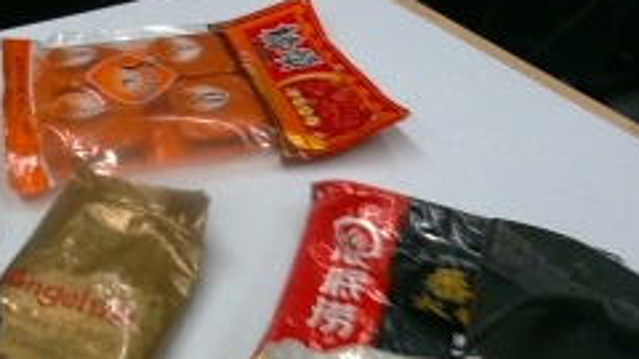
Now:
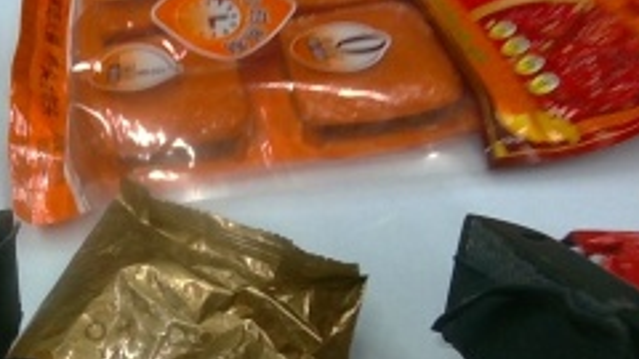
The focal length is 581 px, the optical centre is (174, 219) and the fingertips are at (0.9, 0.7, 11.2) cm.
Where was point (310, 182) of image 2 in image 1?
[184, 171]
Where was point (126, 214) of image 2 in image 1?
[80, 184]
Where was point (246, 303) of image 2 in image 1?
[150, 220]
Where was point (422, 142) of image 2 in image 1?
[246, 149]
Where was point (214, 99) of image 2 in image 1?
[128, 125]
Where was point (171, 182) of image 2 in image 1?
[103, 172]
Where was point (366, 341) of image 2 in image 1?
[215, 247]
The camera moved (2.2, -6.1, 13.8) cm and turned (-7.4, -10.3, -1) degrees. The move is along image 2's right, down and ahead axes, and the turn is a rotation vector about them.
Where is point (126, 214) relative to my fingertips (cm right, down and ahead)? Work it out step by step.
Match in image 1: (80, 184)
Lens distortion: small
With the camera's turn undone = (80, 184) rotated by (7.4, 10.3, 1) degrees = (186, 108)
Shift in y = 108 - 214 = -106 px
Pixels from centre = 108 - 219 = -111 px
Depth = (focal length * move down - pixels from centre * move ahead) / shift = (581 * (-6.1) - (-111) * 13.8) / (-106) = (-3544.1 - (-1531.8)) / (-106) = -2012.3 / (-106) = 19.0 cm
Right of the camera = (x - centre x) * depth / focal length = (126 - 174) * 19.0 / 581 = -1.6 cm
Down from the camera = (y - centre y) * depth / focal length = (214 - 219) * 19.0 / 581 = -0.2 cm
From the fingertips = (right, down, depth) - fingertips = (-1.6, -0.2, 19.0) - (0.9, 0.7, 11.2) = (-2.5, -0.9, 7.8) cm
Between the fingers? no
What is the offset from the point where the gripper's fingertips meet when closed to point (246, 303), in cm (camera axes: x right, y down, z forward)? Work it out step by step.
Match in image 1: (150, 220)
Lens distortion: small
With the camera's turn undone = (150, 220) rotated by (7.4, 10.3, 1) degrees = (256, 145)
Shift in y = 145 - 303 = -158 px
Pixels from centre = 145 - 219 = -74 px
Depth = (focal length * move down - pixels from centre * move ahead) / shift = (581 * (-6.1) - (-74) * 13.8) / (-158) = (-3544.1 - (-1021.2)) / (-158) = -2522.9 / (-158) = 16.0 cm
Right of the camera = (x - centre x) * depth / focal length = (246 - 174) * 16.0 / 581 = 2.0 cm
Down from the camera = (y - centre y) * depth / focal length = (303 - 219) * 16.0 / 581 = 2.3 cm
From the fingertips = (right, down, depth) - fingertips = (2.0, 2.3, 16.0) - (0.9, 0.7, 11.2) = (1.1, 1.6, 4.8) cm
Between the fingers? no
